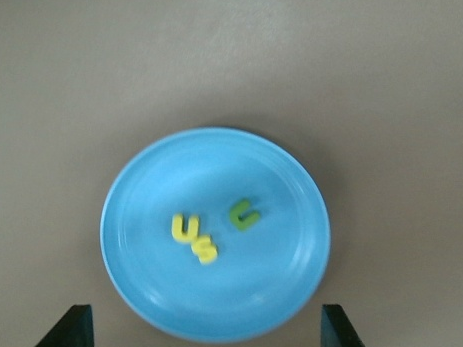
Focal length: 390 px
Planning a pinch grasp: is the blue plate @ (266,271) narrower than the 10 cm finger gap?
No.
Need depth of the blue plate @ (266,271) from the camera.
35.6 cm.
